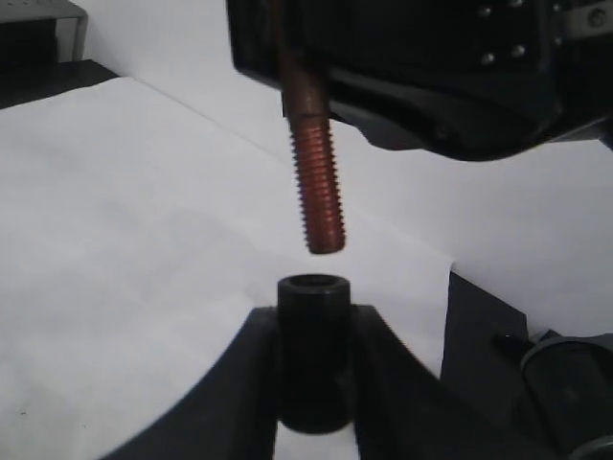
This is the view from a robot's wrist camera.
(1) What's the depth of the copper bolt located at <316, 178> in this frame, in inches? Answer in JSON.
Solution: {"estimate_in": 4}
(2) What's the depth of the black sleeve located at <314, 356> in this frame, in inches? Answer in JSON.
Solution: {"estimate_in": 4}
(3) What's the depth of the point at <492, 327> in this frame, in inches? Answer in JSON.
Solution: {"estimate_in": 24}
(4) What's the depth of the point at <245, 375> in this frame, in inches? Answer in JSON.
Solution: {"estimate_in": 3}
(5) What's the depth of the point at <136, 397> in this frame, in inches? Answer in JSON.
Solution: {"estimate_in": 14}
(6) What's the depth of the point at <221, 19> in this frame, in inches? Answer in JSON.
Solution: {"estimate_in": 26}
